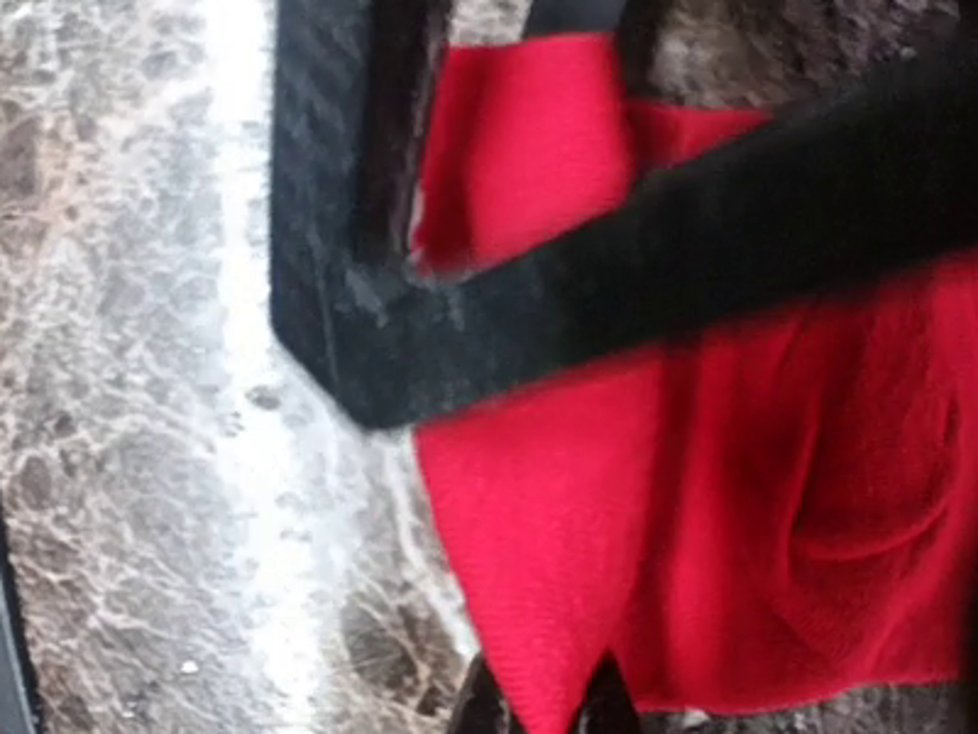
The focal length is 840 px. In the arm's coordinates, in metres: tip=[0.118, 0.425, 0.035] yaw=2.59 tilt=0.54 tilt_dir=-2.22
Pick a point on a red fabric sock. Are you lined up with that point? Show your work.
Red fabric sock: at (746, 507)
Going straight down, the gripper lands at: (522, 570)
Error right in the image ≈ 0.028 m
Error up in the image ≈ 0.009 m
Image right, in the arm's axes = (cos(yaw), sin(yaw)) = (cos(2.59), sin(2.59)) = (-0.852, 0.524)
Image up, in the arm's axes = (-sin(yaw), cos(yaw)) = (-0.524, -0.852)
Move = error right × image right + error up × image up = 0.028 × (-0.852, 0.524) + 0.009 × (-0.524, -0.852) = (-0.029, 0.007) m
Target = tip + move = (0.118, 0.425) + (-0.029, 0.007) = (0.089, 0.432) m
Distance to move = √((-0.029)² + 0.007²) = 0.030 m
Lined up (within 0.02 m)? 0.030 ≥ 0.02, so no
